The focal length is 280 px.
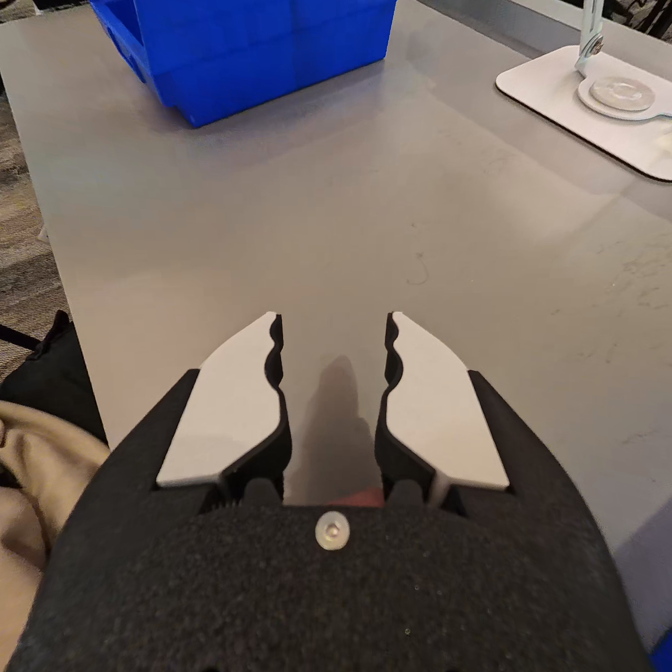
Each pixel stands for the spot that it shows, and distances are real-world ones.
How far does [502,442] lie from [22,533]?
356 mm

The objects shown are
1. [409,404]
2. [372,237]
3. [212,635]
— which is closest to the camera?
[212,635]

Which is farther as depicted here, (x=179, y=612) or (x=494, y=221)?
(x=494, y=221)

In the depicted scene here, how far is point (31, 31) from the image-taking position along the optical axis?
40.4 cm

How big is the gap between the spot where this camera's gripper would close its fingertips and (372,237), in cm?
12.2

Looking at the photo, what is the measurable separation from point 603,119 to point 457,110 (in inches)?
5.91

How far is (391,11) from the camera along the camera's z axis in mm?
321

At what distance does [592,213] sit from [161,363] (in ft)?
1.203

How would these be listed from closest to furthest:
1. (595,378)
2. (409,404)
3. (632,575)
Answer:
(409,404), (632,575), (595,378)

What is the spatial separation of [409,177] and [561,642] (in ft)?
0.987

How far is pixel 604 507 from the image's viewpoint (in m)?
0.152

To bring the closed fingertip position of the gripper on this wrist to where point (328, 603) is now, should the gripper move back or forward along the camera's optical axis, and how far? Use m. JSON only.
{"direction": "back", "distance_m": 0.102}

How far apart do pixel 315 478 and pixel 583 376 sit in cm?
18.3

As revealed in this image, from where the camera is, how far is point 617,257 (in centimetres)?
22.5

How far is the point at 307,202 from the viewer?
255mm

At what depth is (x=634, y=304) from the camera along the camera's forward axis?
0.676 ft

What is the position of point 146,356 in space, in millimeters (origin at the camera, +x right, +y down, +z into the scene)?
(-129, 14, 192)

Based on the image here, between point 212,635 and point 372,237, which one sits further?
point 372,237

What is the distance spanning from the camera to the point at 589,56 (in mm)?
338

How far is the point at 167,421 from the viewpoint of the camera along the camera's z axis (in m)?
0.073

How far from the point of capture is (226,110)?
30.5 cm

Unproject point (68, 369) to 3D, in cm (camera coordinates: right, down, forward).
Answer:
(-30.4, 3.8, 32.0)

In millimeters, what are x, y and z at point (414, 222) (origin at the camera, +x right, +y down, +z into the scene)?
(67, -98, 243)

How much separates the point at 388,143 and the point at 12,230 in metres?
1.785

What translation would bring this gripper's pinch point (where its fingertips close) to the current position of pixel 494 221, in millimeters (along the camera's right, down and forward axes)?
(137, -89, 99)

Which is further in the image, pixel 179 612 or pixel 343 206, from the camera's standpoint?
pixel 343 206

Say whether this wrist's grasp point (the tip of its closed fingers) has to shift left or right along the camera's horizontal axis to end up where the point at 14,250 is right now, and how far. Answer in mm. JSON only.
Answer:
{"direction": "left", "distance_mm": 1366}
